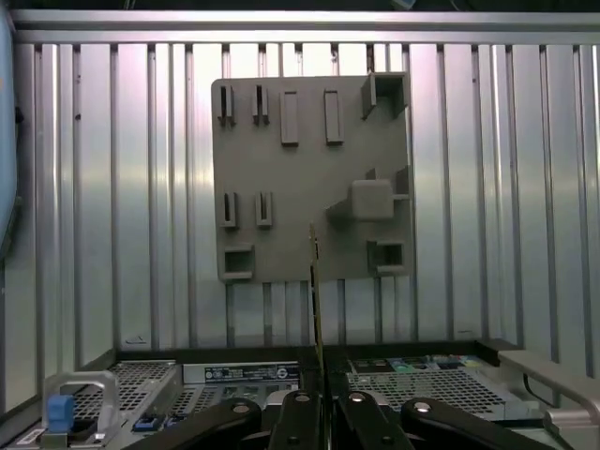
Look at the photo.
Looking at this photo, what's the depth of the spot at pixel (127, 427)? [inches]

approximately 9.7 in

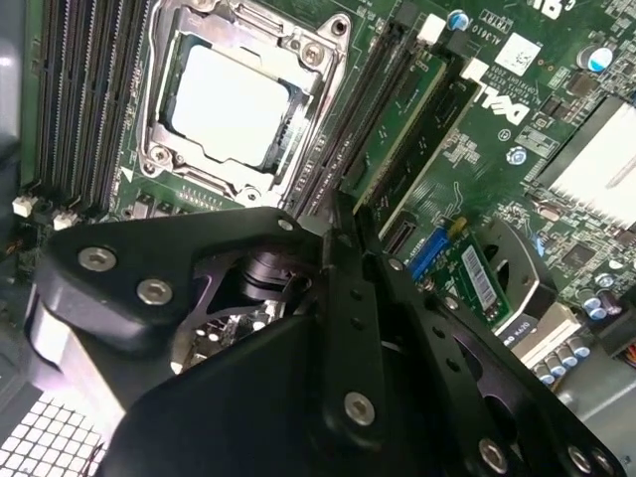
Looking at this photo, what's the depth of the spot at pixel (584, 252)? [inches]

approximately 7.6 in

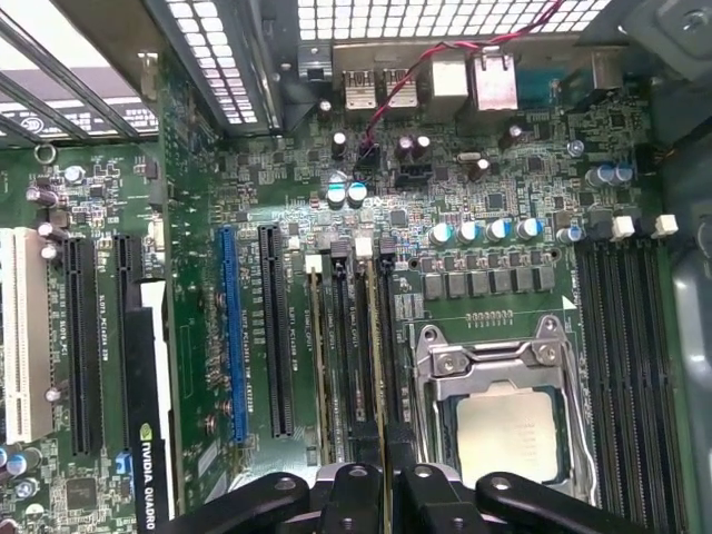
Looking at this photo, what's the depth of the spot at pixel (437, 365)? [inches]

approximately 7.6 in

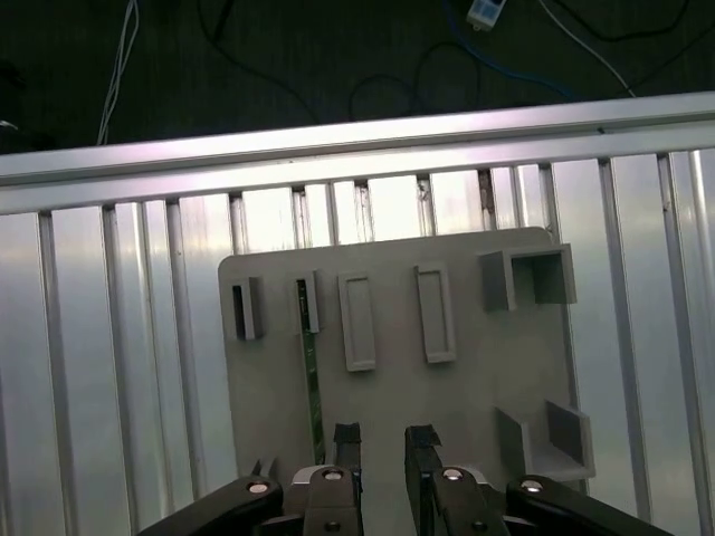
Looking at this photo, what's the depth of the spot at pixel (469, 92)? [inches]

approximately 44.8 in

